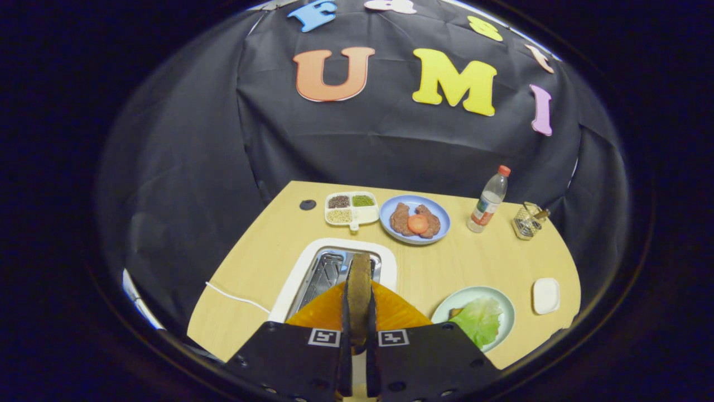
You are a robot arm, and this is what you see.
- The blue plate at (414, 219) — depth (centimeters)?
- About 47.2 centimeters
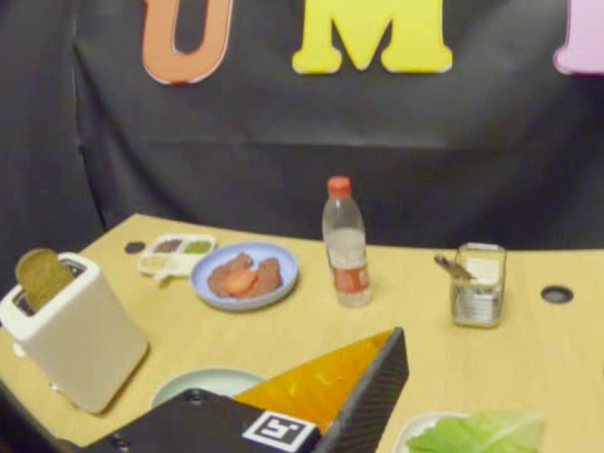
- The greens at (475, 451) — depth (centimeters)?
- About 34.1 centimeters
